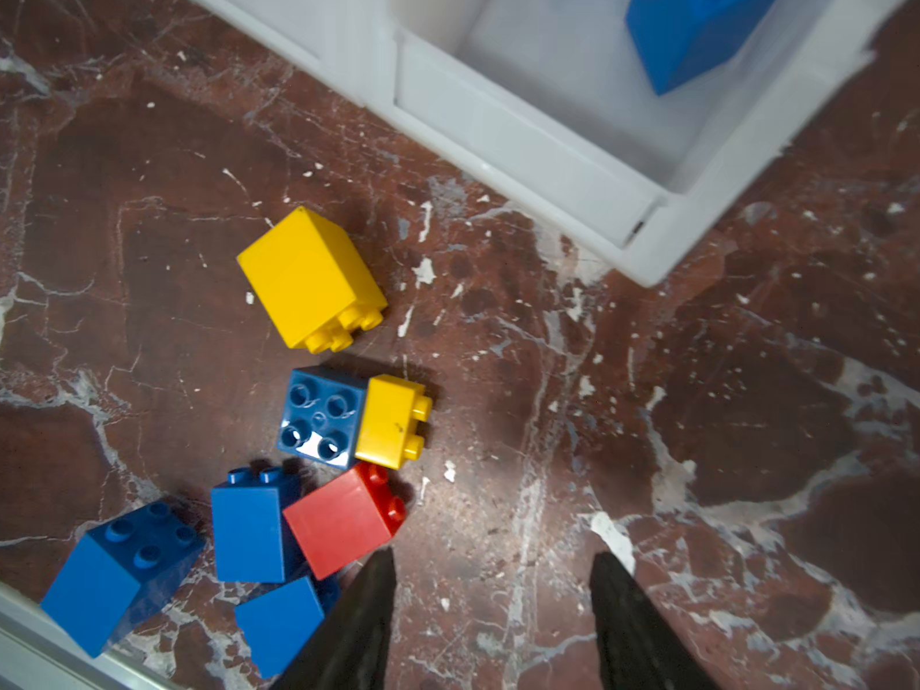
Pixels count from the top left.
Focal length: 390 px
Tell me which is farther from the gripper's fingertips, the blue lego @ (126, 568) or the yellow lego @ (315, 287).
The blue lego

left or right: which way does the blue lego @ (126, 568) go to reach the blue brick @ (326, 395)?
Right

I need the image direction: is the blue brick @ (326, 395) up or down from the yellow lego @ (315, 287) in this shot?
Down

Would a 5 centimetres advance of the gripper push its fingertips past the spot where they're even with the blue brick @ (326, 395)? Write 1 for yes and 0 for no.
0

